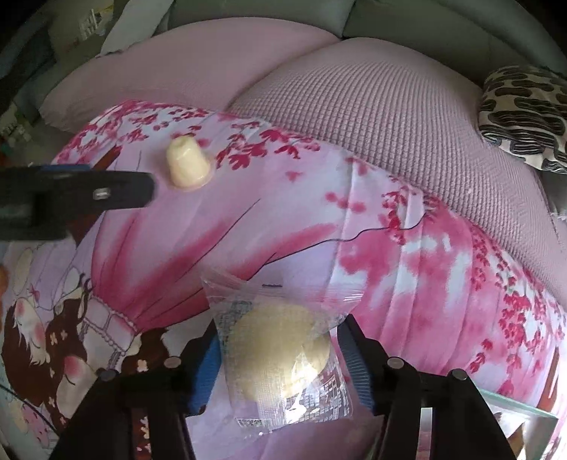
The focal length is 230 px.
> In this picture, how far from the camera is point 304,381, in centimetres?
9.6 centimetres.
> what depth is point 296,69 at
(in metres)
I'd say 0.292 metres.
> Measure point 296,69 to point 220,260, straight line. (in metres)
Straight line: 0.307 metres.
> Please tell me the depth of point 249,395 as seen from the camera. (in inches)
The camera is 3.4 inches from point 249,395.
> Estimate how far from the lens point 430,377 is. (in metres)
About 0.061 metres from the camera.
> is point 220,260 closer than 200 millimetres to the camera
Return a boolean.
True
